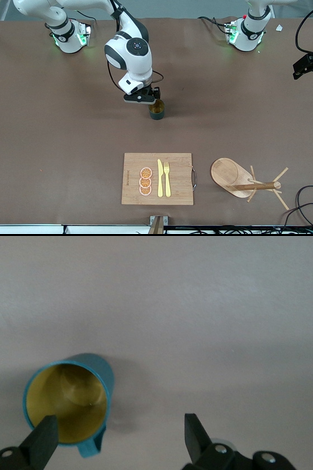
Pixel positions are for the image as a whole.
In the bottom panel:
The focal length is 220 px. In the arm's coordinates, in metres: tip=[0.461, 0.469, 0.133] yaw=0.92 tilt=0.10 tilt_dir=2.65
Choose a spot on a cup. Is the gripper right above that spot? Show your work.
Cup: pixel (70, 399)
Where the gripper would land: (128, 381)
Error right in the picture ~ -0.078 m
Error up in the picture ~ -0.024 m
Picture right, in the arm's axes = (cos(yaw), sin(yaw)) = (cos(0.92), sin(0.92)) = (0.606, 0.796)
Picture up, in the arm's axes = (-sin(yaw), cos(yaw)) = (-0.796, 0.606)
Move = error right * picture right + error up * picture up = -0.078 * (0.606, 0.796) + (-0.024) * (-0.796, 0.606) = (-0.028, -0.077) m
New position = tip + move = (0.461, 0.469) + (-0.028, -0.077) = (0.433, 0.392) m
Distance to move = sqrt((-0.028)**2 + (-0.077)**2) = 0.082 m
Lined up (within 0.02 m)? 0.082 >= 0.02, so no
